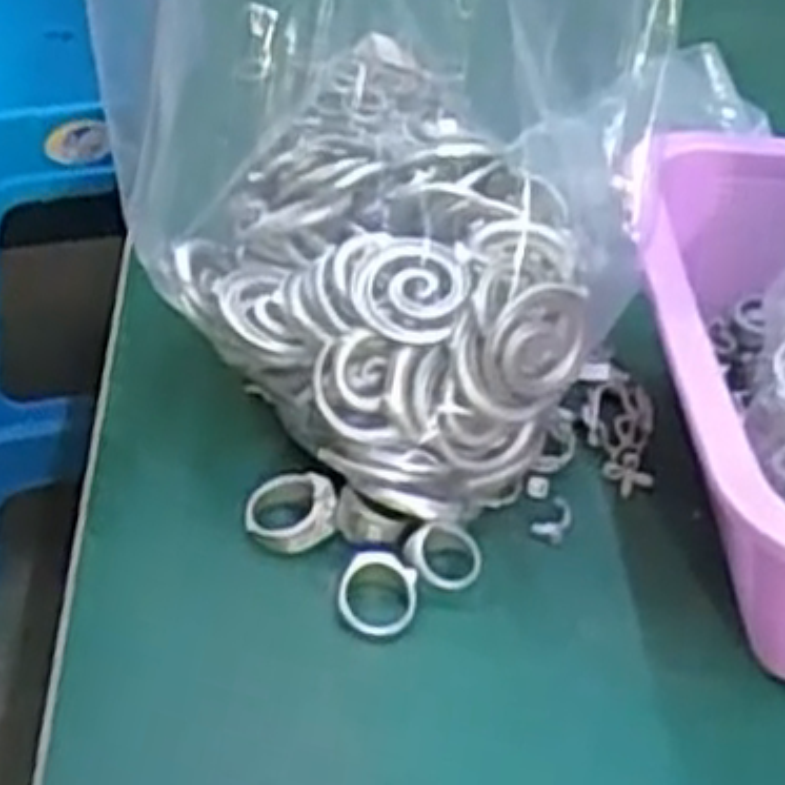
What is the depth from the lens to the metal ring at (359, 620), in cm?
42.7
